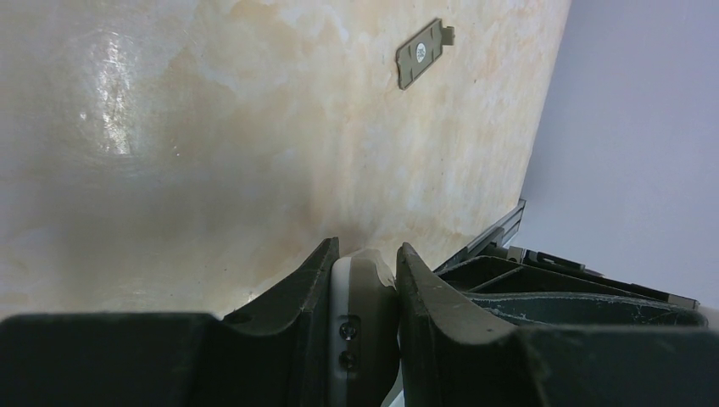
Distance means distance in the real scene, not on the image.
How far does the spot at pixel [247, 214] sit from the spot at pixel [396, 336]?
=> 7.5 cm
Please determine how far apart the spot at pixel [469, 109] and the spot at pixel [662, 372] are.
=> 32.4 cm
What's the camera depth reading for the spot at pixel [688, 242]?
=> 64.2 cm
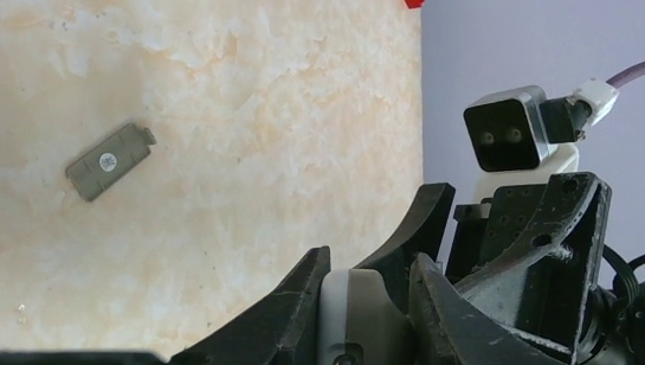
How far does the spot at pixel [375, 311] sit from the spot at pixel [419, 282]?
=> 1.5 cm
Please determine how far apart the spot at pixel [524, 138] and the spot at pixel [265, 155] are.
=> 25.0 cm
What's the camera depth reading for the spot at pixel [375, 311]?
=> 10.7 cm
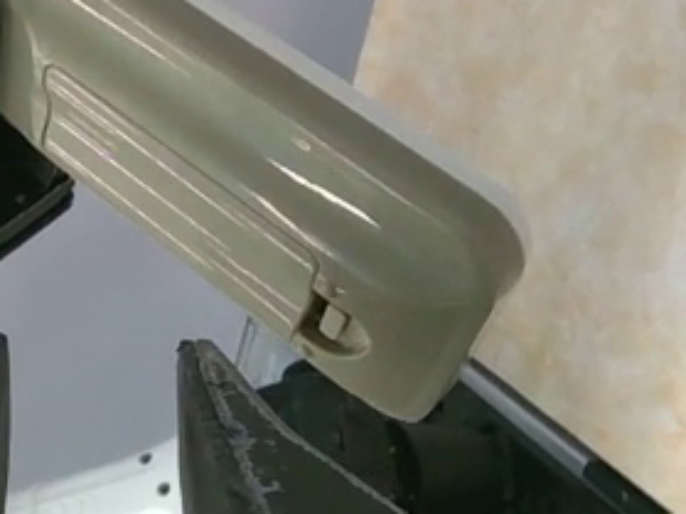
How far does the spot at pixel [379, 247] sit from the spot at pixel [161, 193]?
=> 3.9 cm
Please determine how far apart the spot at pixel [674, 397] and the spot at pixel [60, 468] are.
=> 50.2 cm
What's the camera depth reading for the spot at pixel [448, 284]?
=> 15.0 cm
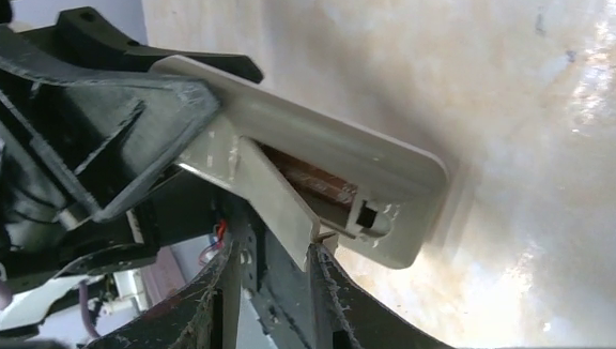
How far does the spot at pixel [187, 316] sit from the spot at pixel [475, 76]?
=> 11.1 cm
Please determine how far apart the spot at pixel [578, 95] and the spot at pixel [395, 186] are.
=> 6.4 cm
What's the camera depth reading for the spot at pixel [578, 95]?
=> 11.9 cm
